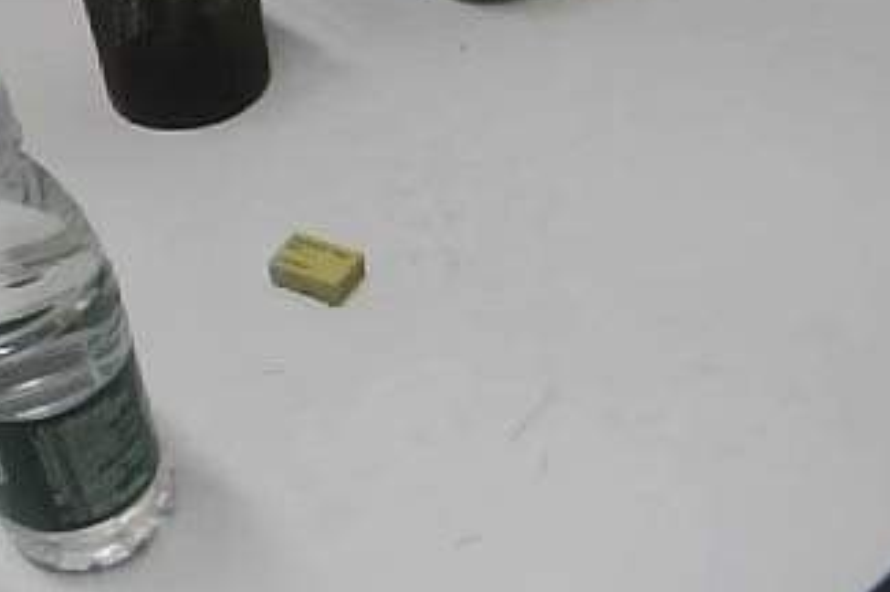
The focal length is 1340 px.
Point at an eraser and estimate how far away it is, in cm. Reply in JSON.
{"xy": [316, 264], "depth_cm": 52.0}
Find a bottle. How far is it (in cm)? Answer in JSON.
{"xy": [34, 335], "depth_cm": 36.9}
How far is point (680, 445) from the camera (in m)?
0.457
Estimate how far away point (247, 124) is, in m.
0.606
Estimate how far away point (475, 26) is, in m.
0.641
